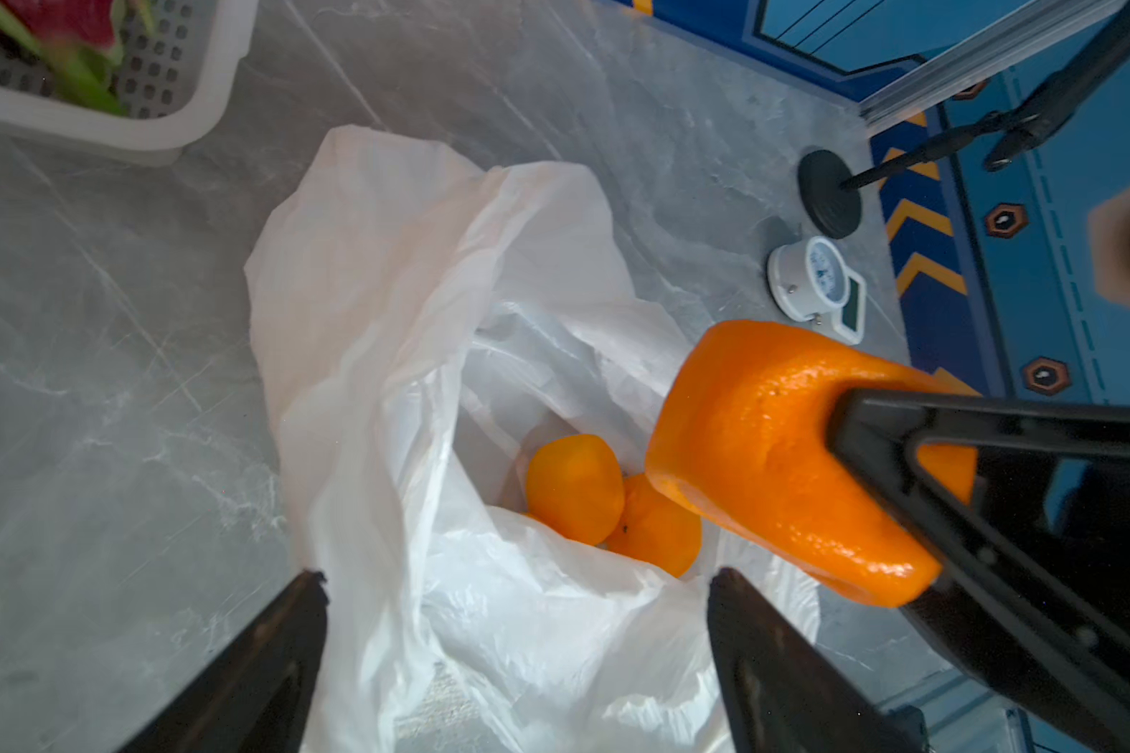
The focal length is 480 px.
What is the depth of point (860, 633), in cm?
52.1
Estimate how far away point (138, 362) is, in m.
0.288
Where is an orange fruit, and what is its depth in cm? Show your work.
Location: (572, 470)
Endpoints: (526, 489), (623, 489)
Apparent size = 623 - 526 = 97 px
Real size ~ 7.1 cm
Depth = focal length * real size / apparent size = 480 * 7.1 / 97 = 35.1 cm
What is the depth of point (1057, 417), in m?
0.095
